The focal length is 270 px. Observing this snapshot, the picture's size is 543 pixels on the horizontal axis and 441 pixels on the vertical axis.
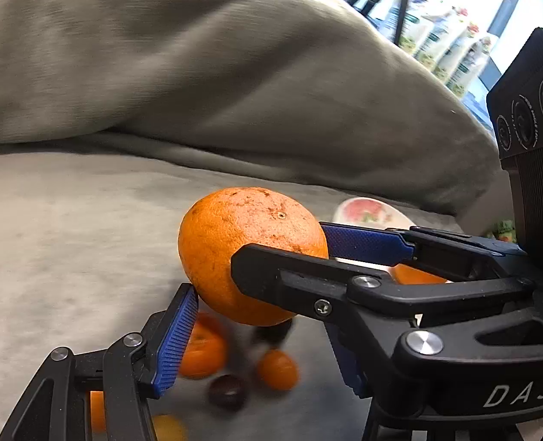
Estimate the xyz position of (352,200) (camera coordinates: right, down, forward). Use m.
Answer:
(0.084, -0.021, 0.266)

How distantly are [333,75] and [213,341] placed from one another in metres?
0.23

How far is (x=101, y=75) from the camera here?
0.15 meters

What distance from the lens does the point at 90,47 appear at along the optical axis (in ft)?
0.45

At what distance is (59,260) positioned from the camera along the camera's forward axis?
0.444ft

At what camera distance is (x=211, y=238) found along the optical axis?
4.03 inches

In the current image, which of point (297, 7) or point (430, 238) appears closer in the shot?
point (430, 238)

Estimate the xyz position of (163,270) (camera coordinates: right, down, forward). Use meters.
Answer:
(-0.074, 0.035, 0.169)

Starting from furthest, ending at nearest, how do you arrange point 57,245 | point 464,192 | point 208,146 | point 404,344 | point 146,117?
1. point 464,192
2. point 208,146
3. point 146,117
4. point 57,245
5. point 404,344

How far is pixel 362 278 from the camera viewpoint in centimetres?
6.3

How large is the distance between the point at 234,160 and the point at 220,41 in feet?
0.42

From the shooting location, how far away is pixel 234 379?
131mm

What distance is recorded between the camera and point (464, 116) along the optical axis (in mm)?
282

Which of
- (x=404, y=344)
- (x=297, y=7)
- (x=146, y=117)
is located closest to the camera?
(x=404, y=344)

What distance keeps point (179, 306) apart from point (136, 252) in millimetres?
96

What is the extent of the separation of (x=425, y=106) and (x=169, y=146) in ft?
0.96

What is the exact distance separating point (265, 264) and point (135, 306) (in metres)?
0.11

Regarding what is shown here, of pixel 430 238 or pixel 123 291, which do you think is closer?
pixel 430 238

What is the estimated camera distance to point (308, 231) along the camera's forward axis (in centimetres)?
11.2

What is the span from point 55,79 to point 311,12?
222mm

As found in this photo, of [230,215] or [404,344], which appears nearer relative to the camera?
[404,344]

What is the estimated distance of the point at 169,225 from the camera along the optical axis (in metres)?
0.20

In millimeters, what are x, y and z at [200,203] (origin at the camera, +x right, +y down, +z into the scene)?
(-32, -8, 116)
